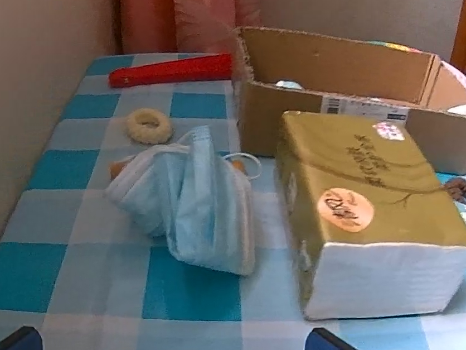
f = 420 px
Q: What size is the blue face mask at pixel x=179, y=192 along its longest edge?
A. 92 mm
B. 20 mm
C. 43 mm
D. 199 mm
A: A. 92 mm
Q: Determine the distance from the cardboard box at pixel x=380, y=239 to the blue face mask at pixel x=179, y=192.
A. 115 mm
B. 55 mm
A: A. 115 mm
